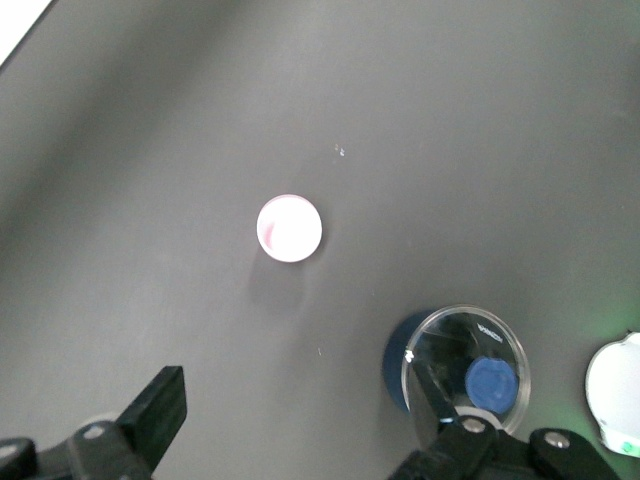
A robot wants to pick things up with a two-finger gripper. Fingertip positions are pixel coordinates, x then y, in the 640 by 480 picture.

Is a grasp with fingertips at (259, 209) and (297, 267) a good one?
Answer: Yes

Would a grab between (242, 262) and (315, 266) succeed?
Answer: No

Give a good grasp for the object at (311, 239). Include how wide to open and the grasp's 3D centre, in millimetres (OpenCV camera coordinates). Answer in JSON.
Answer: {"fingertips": [[256, 213], [317, 252]], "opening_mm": 90, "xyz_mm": [-46, -14, 493]}

